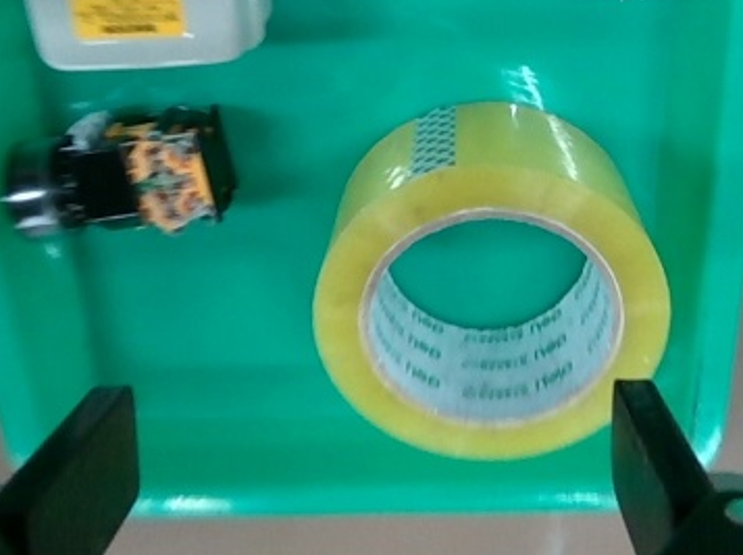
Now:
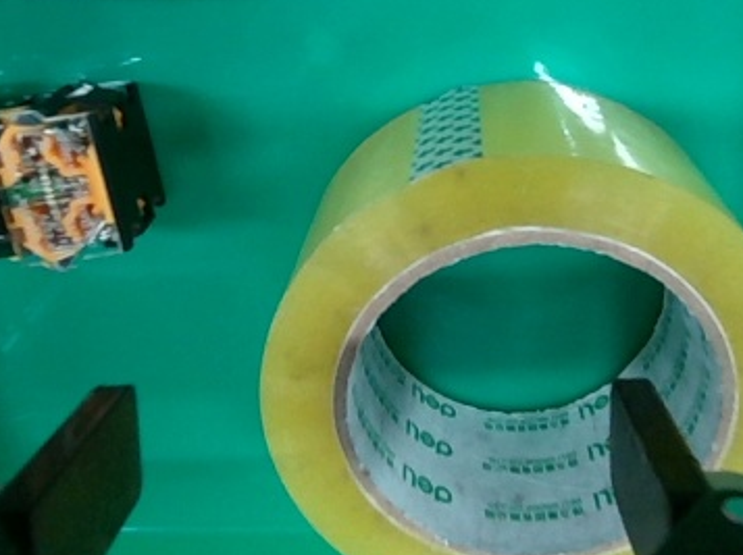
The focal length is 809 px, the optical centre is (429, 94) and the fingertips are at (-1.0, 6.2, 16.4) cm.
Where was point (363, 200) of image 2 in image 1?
[378, 191]
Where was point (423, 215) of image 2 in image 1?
[417, 201]
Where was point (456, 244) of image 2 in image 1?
[439, 218]
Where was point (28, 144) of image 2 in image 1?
[152, 153]
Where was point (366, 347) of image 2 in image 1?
[381, 286]
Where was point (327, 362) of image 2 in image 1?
[356, 295]
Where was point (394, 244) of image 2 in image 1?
[398, 219]
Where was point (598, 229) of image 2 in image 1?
[530, 209]
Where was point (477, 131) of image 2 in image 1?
[452, 145]
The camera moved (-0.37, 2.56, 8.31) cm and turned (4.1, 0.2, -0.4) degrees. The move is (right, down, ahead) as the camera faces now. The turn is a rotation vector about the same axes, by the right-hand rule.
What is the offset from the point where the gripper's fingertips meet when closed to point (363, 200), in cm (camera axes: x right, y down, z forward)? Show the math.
Same point in image 1: (378, 191)
Lens distortion: small
Corrected for the turn = (378, 191) rotated by (-4.1, -0.2, 0.4) degrees = (374, 250)
Disparity in y = 250 − 200 = 50 px
Pixels from centre = 250 − 94 = 156 px
Depth = (focal length × move down − pixels from centre × move ahead) ÷ disparity = (809 × 2.56 − 156 × 8.31) ÷ 50 = (2071.04 − 1296.36) ÷ 50 = 774.68 ÷ 50 = 15.5 cm
Right of the camera = (x − centre x) × depth ÷ focal length = (363 − 429) × 15.5 ÷ 809 = -1.3 cm
Down from the camera = (y − centre y) × depth ÷ focal length = (200 − 94) × 15.5 ÷ 809 = 2.0 cm
From the fingertips = (right, down, depth) − fingertips = (-1.3, 2.0, 15.5) − (-1.0, 6.2, 16.4) = (-0.3, -4.2, -0.9) cm
If I closed now, would that point be between the fingertips? no
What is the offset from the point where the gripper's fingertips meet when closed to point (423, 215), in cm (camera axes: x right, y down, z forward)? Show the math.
Same point in image 1: (417, 201)
Lens distortion: small
Corrected for the turn = (417, 201) rotated by (-4.1, -0.2, 0.4) degrees = (413, 260)
Disparity in y = 260 − 215 = 45 px
Pixels from centre = 260 − 94 = 166 px
Depth = (focal length × move down − pixels from centre × move ahead) ÷ disparity = (809 × 2.56 − 166 × 8.31) ÷ 45 = (2071.04 − 1379.46) ÷ 45 = 691.58 ÷ 45 = 15.4 cm
Right of the camera = (x − centre x) × depth ÷ focal length = (423 − 429) × 15.4 ÷ 809 = -0.1 cm
Down from the camera = (y − centre y) × depth ÷ focal length = (215 − 94) × 15.4 ÷ 809 = 2.3 cm
From the fingertips = (right, down, depth) − fingertips = (-0.1, 2.3, 15.4) − (-1.0, 6.2, 16.4) = (0.9, -3.9, -1.0) cm
If I closed now, would that point be between the fingertips? no
